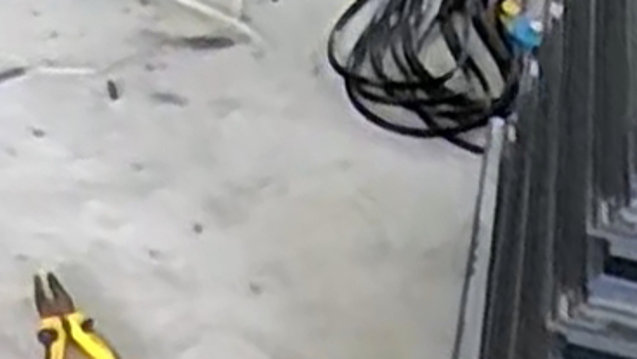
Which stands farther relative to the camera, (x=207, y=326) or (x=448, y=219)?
(x=448, y=219)

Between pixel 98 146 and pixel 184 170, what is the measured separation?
10.5 centimetres

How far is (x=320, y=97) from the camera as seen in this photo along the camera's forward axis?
1442 mm

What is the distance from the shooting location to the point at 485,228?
1257 millimetres

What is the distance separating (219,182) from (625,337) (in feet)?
1.908

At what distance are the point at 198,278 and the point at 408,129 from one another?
318 mm

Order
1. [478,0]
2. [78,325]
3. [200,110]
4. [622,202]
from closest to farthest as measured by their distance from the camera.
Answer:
[622,202] → [78,325] → [200,110] → [478,0]

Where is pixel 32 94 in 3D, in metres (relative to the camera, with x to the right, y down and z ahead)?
(-0.317, -0.094, 1.392)

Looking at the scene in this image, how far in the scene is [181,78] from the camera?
1458mm

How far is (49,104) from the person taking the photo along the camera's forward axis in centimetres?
139.4

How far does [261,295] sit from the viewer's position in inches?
49.46

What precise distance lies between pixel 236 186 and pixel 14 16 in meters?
0.380

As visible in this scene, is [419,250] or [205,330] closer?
[205,330]

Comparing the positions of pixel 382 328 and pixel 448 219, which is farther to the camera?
pixel 448 219

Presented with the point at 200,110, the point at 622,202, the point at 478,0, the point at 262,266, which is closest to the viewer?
the point at 622,202

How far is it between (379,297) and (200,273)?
0.180m

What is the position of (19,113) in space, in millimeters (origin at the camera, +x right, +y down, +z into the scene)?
(-325, -72, 1369)

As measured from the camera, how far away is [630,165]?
756 millimetres

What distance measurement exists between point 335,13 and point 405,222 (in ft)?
1.246

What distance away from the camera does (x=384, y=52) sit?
1.541 metres

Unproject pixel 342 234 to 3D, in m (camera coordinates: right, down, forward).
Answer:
(0.025, 0.057, 1.317)

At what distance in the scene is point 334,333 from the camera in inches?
46.13

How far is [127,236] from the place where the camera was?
125.7 centimetres
